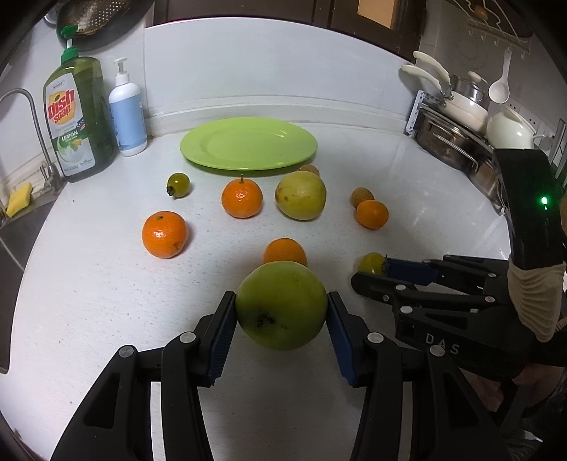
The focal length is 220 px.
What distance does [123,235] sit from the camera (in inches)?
7.46

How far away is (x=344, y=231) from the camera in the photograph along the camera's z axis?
0.735ft

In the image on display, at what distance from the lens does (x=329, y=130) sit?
0.448 metres

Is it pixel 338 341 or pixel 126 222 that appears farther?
pixel 126 222

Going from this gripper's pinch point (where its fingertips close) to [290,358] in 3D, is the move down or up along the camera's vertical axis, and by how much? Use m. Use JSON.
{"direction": "down", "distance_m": 0.046}

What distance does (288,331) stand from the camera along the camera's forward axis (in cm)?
9.5

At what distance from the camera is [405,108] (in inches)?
20.40

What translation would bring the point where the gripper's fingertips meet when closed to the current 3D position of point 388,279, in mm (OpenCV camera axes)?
(76, -8, 8)

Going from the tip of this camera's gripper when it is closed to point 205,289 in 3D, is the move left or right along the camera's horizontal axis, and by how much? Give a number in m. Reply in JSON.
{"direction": "left", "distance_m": 0.060}

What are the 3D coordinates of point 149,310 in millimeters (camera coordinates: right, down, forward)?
(-104, 55, 143)

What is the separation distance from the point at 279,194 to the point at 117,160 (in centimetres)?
33.3

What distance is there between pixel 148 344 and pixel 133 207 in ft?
0.558

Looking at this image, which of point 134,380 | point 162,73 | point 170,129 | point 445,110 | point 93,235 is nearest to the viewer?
point 134,380

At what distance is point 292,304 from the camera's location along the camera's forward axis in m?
0.095

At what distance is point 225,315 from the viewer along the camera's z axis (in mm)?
93

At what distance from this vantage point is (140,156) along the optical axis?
0.307 metres

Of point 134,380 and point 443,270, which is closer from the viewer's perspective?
point 134,380

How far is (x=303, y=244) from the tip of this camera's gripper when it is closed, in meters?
0.085

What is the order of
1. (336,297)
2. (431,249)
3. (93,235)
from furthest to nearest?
(431,249)
(93,235)
(336,297)

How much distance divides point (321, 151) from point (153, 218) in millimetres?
298

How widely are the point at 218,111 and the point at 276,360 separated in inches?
17.72

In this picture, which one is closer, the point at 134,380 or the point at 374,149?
the point at 134,380

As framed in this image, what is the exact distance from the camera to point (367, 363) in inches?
2.53

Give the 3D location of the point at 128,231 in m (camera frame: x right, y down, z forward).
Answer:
(-0.164, -0.010, 0.194)

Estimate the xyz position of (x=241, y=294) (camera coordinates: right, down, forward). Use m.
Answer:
(-0.020, 0.027, 0.106)

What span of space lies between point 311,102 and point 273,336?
20.44 inches

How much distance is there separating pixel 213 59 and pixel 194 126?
15.1 centimetres
